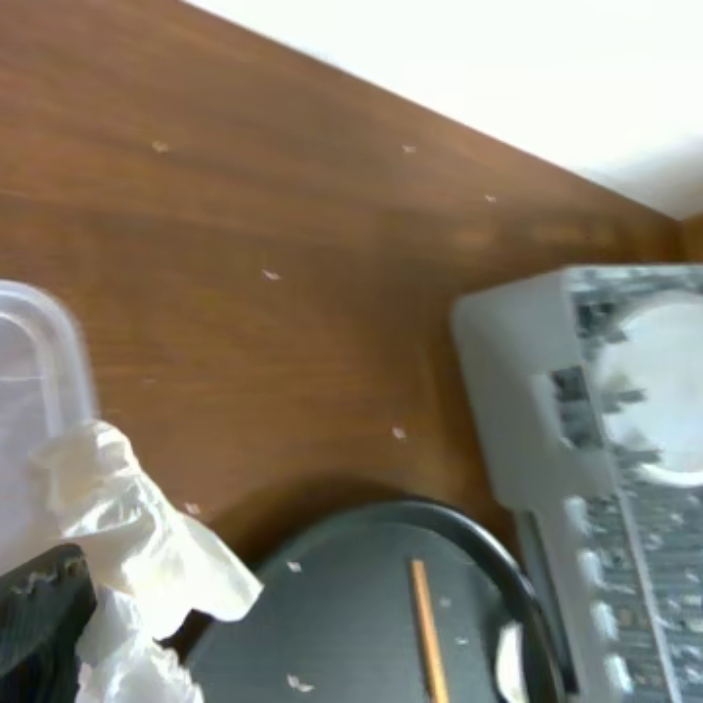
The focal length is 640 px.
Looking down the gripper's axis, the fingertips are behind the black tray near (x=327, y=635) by 17.9 centimeters.
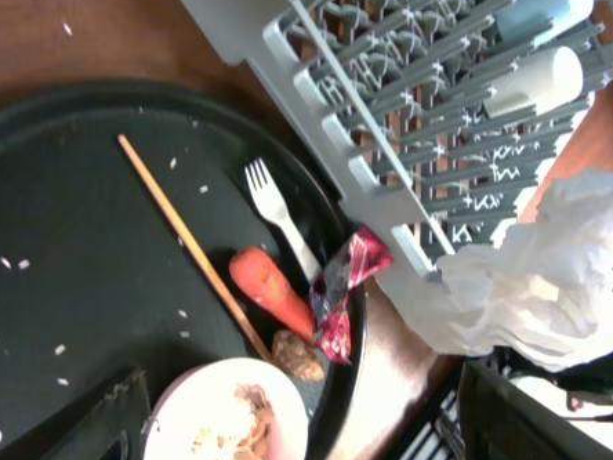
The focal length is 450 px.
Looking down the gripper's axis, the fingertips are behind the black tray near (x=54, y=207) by 20.7 centimeters.
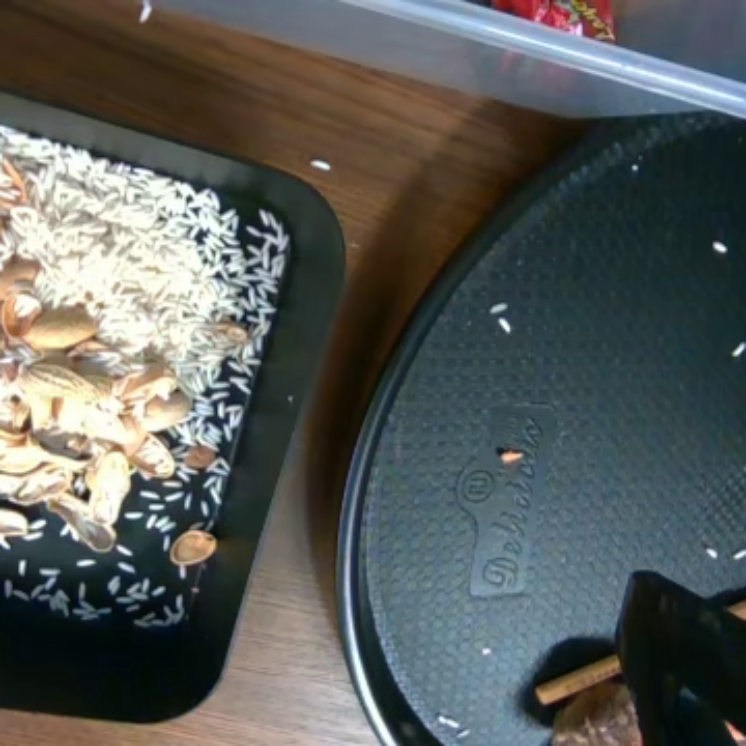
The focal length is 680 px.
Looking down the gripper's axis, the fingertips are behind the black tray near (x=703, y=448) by 17.1 centimeters.
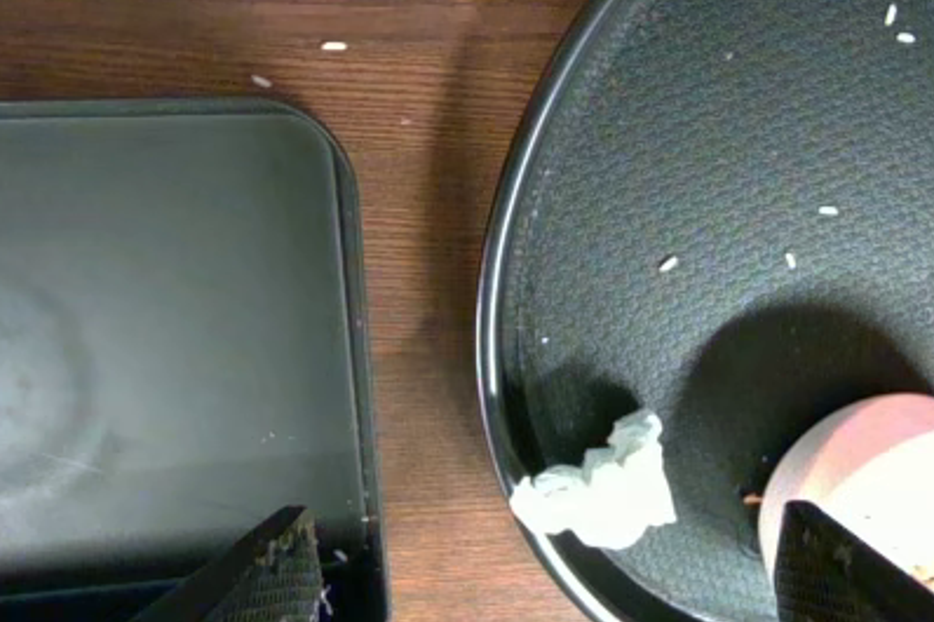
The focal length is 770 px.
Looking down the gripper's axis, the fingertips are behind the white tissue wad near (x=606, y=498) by 12.8 centimeters.
